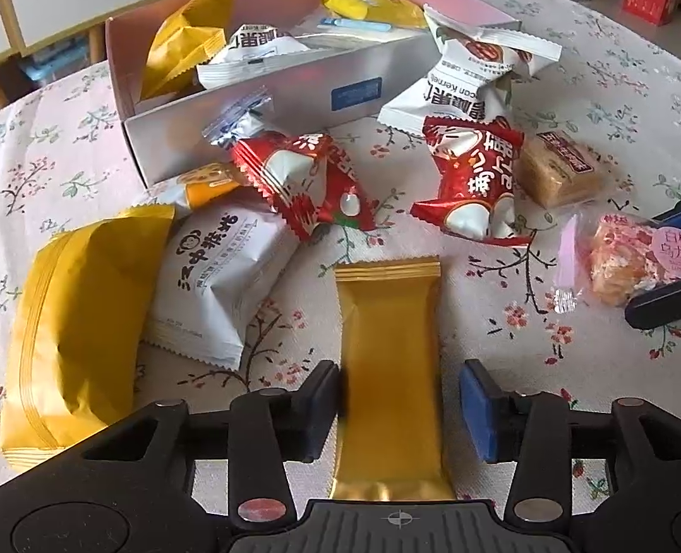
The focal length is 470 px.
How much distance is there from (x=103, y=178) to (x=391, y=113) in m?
0.17

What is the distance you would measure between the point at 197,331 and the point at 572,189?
0.570 ft

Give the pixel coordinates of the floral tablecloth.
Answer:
(654,391)

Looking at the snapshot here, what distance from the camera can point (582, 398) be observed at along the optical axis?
0.489 ft

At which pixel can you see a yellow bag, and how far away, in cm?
(72,315), 14.1 cm

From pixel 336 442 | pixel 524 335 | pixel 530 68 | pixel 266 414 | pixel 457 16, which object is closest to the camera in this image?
pixel 266 414

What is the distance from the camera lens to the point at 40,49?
0.81m

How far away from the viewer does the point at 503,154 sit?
187 millimetres

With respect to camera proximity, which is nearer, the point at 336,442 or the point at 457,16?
the point at 336,442

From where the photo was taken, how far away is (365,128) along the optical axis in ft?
0.83

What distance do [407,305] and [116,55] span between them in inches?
10.72

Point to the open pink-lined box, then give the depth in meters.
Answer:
(288, 107), 0.232 meters

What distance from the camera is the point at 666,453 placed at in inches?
2.74

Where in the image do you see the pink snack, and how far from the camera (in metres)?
[616, 257], 0.159 metres

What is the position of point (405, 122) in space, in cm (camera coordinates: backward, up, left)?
(-24.5, 8.4, -3.4)

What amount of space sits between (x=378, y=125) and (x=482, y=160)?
87 millimetres

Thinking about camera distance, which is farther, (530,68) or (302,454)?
(530,68)

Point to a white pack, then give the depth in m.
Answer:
[218, 278], 0.177 m

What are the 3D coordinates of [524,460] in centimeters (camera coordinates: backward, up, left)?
(-7.3, -3.2, -3.1)

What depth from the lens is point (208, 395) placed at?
0.549 feet

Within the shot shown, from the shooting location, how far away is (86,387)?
131 mm

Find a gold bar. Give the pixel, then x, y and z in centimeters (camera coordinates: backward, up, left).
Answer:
(389, 327), at (-16.4, -1.8, -1.7)

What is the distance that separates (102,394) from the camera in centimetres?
13.6
